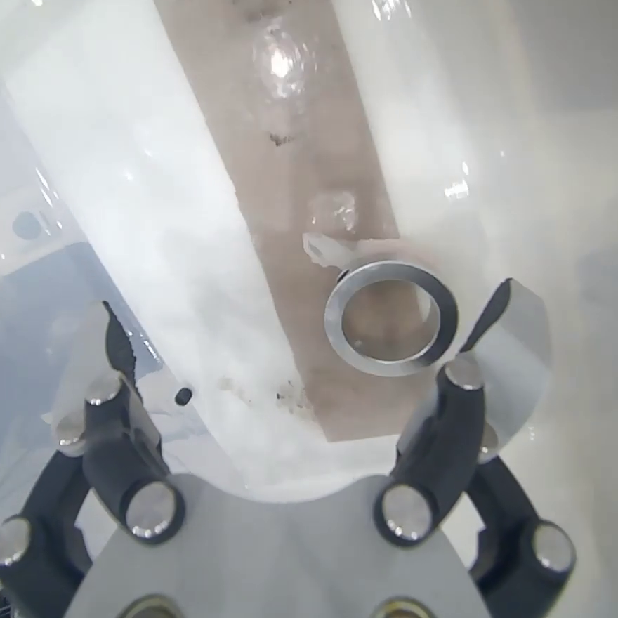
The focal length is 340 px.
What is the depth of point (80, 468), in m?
0.078
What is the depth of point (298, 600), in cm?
4.8
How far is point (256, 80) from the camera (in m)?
0.120
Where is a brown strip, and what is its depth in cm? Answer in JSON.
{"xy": [247, 16], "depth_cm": 11.3}
